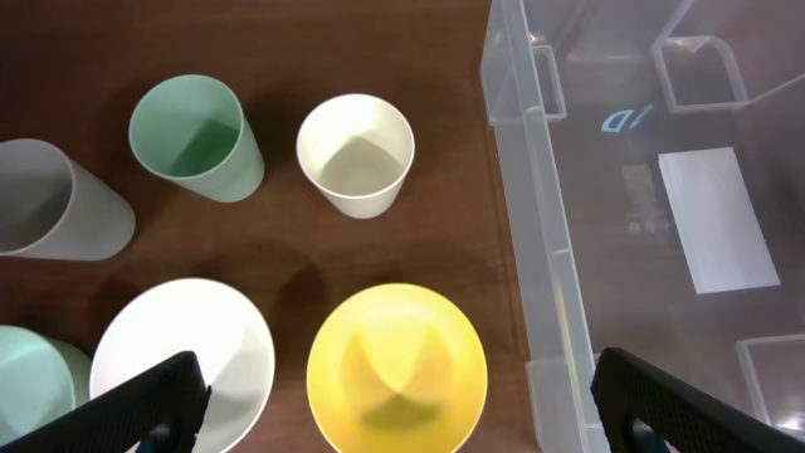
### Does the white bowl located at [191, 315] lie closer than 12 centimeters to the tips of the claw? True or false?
false

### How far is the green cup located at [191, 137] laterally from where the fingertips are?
17.1 centimeters left

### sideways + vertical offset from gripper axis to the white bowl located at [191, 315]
15.6 centimeters left, then 11.8 centimeters down

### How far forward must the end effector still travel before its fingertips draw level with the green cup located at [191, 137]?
25.4 centimeters

